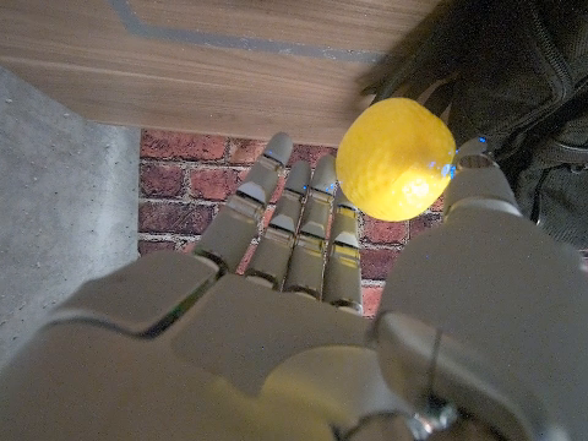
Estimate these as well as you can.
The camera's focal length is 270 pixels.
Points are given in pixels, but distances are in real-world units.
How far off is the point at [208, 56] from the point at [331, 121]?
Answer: approximately 0.197 meters
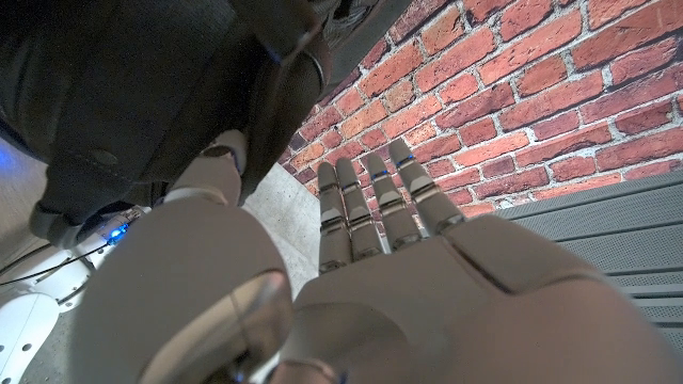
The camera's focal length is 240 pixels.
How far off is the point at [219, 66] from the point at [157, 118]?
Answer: approximately 0.046 meters
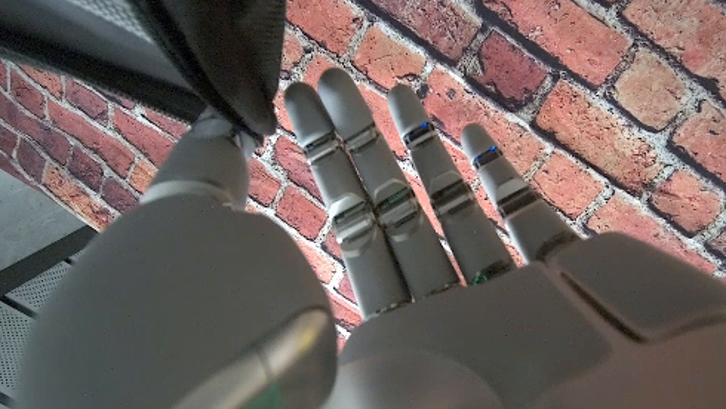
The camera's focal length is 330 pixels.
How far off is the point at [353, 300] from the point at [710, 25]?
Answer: approximately 0.604 meters
